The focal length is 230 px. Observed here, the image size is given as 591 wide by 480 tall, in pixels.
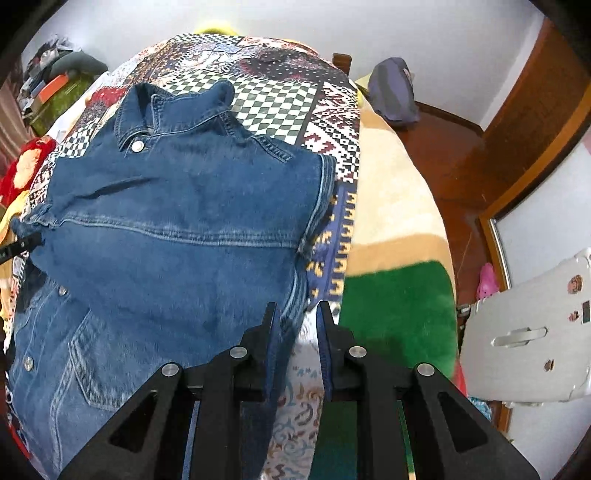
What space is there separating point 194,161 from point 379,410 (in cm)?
26.8

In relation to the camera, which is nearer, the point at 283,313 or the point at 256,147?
the point at 283,313

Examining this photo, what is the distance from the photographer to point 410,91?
101.6 cm

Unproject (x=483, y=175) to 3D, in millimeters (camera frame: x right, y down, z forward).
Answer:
(1253, -493, 1090)

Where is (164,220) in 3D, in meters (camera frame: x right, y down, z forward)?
(-0.129, -0.027, 0.191)

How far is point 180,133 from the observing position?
0.768 ft

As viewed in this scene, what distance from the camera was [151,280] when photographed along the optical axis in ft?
0.54

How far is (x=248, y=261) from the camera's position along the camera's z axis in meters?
0.17

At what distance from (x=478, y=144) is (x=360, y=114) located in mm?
1787

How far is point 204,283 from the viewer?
0.545 ft

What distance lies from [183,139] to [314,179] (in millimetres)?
180

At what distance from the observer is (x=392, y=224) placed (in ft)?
0.65

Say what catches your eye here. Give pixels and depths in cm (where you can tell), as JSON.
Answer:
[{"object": "bedspread", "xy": [332, 122], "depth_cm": 26.7}, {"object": "jacket", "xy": [177, 222], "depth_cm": 18.9}, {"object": "white suitcase", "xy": [528, 332]}]

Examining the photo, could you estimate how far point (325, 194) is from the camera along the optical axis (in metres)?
0.19

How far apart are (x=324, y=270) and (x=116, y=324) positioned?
0.606 feet

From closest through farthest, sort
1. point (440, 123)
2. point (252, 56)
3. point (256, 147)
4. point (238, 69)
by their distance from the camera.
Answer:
1. point (256, 147)
2. point (238, 69)
3. point (252, 56)
4. point (440, 123)

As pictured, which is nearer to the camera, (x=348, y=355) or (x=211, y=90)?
(x=348, y=355)

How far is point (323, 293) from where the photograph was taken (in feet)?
0.58
